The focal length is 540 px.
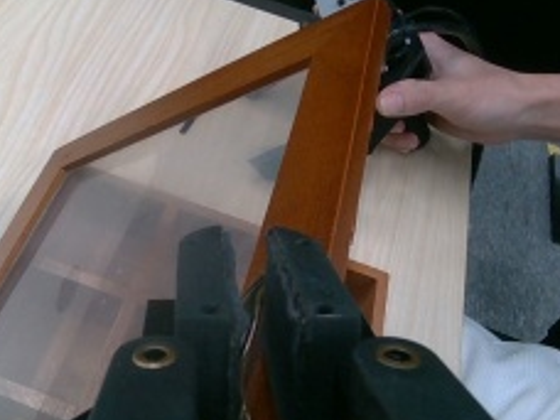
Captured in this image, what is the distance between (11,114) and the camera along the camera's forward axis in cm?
36.7

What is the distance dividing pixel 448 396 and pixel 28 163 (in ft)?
1.135

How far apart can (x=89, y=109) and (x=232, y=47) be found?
0.147 m

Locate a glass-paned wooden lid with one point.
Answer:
[325, 153]

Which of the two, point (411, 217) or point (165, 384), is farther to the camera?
point (411, 217)

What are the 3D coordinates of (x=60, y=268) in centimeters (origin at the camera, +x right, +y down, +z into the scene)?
(-10.6, 2.8, 24.4)

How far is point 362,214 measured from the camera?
40.5 cm

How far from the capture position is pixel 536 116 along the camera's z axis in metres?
0.390

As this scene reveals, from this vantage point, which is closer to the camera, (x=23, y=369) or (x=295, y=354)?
(x=295, y=354)

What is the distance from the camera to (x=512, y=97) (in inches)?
15.00

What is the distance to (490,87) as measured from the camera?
1.236ft

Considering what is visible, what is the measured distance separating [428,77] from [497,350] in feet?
0.681

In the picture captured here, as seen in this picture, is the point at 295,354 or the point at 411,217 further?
the point at 411,217

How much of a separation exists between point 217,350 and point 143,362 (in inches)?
0.49

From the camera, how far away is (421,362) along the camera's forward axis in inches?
2.91

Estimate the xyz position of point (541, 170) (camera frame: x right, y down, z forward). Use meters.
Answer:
(0.684, -0.101, 1.549)

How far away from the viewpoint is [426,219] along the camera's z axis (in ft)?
1.377

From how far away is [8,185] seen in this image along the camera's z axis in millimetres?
334
